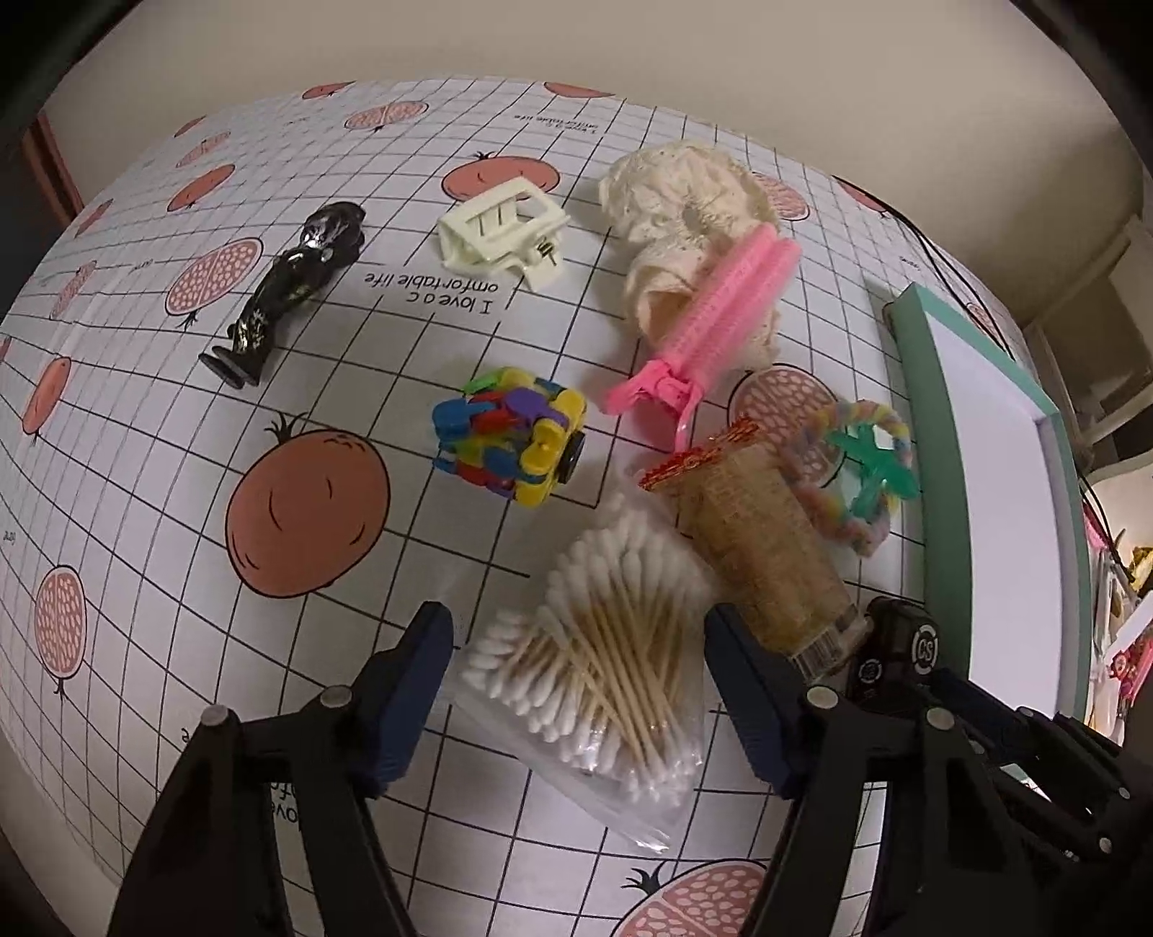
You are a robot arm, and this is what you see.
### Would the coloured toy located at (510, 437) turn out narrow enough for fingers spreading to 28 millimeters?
No.

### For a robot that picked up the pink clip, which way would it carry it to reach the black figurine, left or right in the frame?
Left.

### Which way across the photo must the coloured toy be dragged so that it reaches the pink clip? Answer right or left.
Right.

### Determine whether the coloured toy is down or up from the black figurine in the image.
Down.

